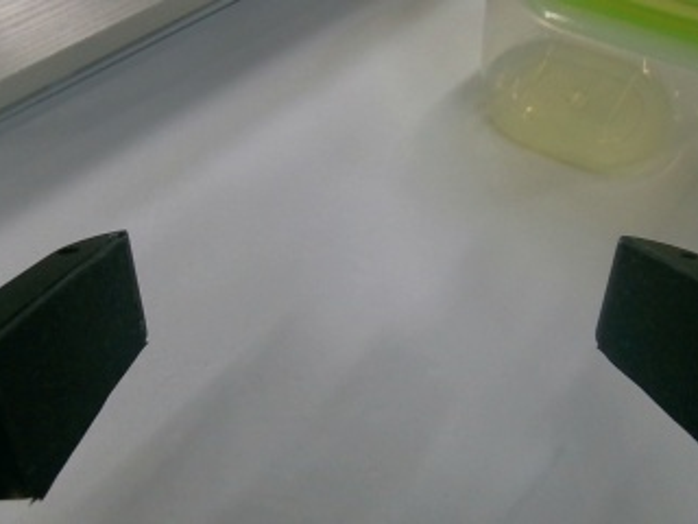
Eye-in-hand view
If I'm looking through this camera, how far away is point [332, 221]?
15.3 centimetres, roughly.
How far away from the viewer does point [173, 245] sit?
Point [173, 245] sits about 14.7 centimetres away.
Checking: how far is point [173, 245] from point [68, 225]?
Around 3.6 centimetres.
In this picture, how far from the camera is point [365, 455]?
The depth is 11.8 centimetres.
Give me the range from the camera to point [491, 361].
Point [491, 361] sits about 13.2 centimetres away.
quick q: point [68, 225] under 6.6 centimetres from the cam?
No
